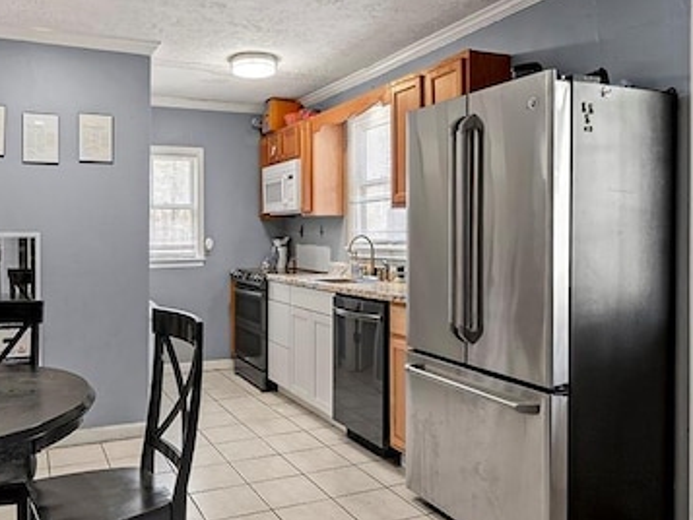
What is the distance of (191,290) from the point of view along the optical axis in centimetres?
592

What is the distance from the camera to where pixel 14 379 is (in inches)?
78.5

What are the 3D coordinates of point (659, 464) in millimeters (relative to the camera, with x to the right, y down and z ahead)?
(1247, 840, 2763)

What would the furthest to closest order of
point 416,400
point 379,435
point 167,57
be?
point 167,57, point 379,435, point 416,400

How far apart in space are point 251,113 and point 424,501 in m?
4.21

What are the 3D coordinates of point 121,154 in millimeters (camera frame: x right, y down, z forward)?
(-1460, -682, 3950)

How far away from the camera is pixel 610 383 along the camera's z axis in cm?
261

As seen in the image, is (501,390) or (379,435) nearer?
(501,390)

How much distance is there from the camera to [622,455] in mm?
2638

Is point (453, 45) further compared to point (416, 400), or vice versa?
point (453, 45)

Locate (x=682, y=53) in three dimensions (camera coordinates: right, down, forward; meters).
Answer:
(1.32, -0.82, 2.82)

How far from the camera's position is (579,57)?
10.8 feet

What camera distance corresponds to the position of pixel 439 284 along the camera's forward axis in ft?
9.72

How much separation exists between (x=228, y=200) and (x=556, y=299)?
4154 mm

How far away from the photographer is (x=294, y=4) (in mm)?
3572

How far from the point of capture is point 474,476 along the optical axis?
277 cm

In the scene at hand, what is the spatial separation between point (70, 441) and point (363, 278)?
2.47 meters

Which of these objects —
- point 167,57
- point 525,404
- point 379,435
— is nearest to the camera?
point 525,404

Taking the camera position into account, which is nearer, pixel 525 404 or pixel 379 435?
pixel 525 404

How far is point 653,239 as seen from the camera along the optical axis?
274 cm

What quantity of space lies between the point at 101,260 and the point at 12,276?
55 cm

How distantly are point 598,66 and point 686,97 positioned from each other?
0.49 m

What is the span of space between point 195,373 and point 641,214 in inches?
73.5
